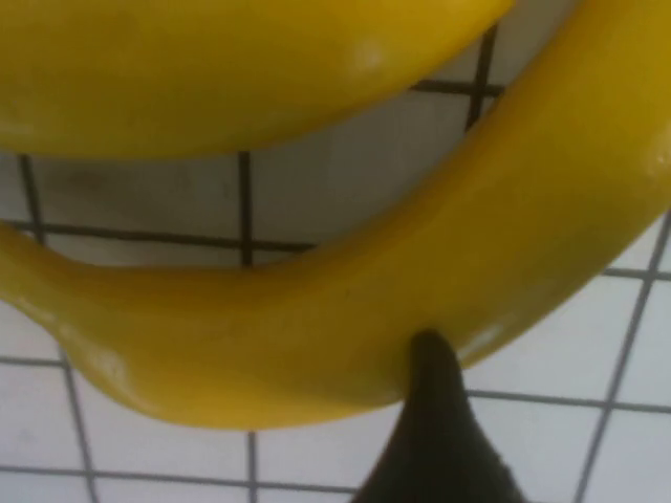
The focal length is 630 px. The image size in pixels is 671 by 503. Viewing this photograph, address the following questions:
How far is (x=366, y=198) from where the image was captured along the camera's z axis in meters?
0.15

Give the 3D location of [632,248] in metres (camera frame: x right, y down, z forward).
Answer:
(0.072, -0.004, 0.154)

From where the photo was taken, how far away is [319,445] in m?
0.19

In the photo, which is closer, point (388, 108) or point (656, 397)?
point (388, 108)

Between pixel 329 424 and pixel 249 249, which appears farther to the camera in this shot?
pixel 329 424

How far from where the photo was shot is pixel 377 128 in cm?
14.7

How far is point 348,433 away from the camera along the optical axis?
0.607 ft

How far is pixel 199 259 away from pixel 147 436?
0.205 feet

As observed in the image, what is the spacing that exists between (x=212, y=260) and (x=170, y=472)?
0.07 m

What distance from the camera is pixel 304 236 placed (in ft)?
0.53

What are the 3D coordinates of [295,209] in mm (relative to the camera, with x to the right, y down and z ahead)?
(-10, -14, 157)

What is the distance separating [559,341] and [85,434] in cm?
13.9

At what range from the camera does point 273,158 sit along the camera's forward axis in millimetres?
152

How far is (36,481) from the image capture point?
200 millimetres

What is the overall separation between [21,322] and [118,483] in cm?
6.1

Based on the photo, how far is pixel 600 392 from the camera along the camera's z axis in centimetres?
17.4

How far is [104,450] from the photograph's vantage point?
19.3 centimetres

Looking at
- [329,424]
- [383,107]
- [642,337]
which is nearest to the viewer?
[383,107]

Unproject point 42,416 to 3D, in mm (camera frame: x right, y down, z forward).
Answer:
(-85, 44, 188)

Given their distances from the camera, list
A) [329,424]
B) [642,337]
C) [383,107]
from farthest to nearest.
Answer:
1. [329,424]
2. [642,337]
3. [383,107]

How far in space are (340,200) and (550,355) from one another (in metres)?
0.07

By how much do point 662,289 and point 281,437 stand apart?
0.364 ft
